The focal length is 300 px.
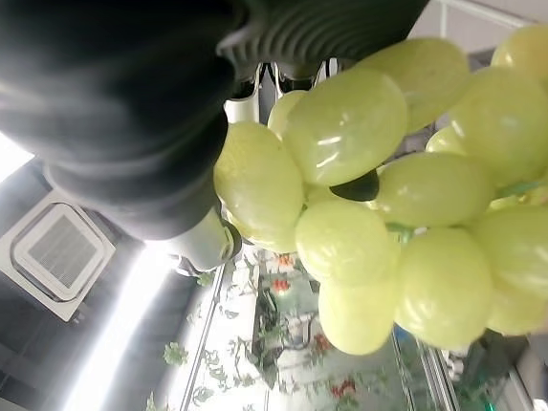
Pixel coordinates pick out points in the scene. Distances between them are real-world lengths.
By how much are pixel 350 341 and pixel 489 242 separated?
0.044 metres

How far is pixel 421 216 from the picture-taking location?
8.7 centimetres

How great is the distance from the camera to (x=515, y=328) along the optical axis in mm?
83

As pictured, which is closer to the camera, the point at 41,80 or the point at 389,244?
the point at 41,80

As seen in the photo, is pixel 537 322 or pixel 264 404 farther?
pixel 264 404

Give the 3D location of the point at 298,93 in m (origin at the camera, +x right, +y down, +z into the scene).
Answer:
(0.011, -0.050, 0.142)

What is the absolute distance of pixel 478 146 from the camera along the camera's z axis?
0.291 feet

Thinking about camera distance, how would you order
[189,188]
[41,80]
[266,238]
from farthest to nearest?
[266,238], [189,188], [41,80]

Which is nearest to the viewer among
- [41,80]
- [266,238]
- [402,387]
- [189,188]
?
[41,80]

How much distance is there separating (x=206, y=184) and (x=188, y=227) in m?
0.013

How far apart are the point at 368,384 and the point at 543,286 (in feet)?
3.699

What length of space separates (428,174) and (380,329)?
44mm

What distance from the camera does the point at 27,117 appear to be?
4.8 centimetres

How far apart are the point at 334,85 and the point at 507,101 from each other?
4.5 cm

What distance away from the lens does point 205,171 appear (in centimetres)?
6.9

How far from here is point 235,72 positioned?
67 millimetres

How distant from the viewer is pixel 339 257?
77 mm

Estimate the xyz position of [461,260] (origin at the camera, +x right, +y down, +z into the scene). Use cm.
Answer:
(4.7, 1.4, 8.0)

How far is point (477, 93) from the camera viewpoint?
0.284 feet

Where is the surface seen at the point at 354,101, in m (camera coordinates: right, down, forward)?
(0.018, -0.023, 0.073)

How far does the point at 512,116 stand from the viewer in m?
0.083

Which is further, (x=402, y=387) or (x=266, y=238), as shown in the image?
(x=402, y=387)

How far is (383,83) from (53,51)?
0.063m
